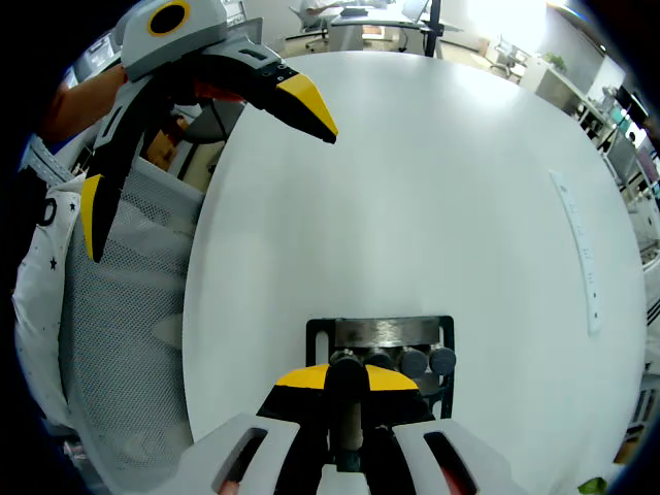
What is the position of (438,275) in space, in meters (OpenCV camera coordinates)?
(0.096, 0.013, 0.201)

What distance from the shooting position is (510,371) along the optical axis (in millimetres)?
163

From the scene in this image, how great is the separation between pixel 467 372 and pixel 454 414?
4.6cm

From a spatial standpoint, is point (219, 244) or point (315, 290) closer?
point (315, 290)

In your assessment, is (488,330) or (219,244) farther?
(219,244)

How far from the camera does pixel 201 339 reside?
195 millimetres

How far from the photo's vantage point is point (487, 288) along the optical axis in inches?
7.59

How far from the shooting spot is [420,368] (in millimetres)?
120

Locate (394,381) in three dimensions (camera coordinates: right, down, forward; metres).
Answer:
(0.023, 0.052, 0.084)

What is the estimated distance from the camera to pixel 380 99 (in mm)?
292

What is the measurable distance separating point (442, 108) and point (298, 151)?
0.265 metres

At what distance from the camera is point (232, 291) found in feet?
0.687

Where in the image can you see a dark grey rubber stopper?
[345,378]

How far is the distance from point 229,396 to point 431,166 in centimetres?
35.5

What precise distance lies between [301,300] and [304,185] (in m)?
0.132

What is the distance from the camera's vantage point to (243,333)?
0.196 meters

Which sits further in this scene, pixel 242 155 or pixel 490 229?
pixel 242 155

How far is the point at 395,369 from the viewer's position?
0.408 feet
